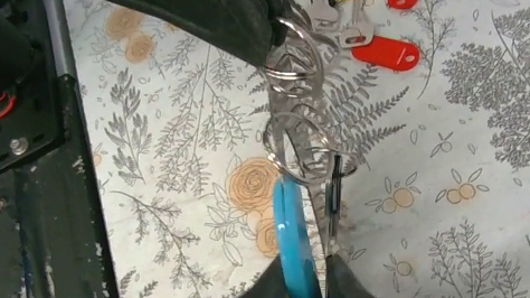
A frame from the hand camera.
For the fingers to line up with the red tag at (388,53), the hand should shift 5 centimetres to the right.
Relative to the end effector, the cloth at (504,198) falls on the right.
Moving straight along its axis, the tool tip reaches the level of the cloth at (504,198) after 8 centimetres.
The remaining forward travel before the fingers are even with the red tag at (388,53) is 19 centimetres.
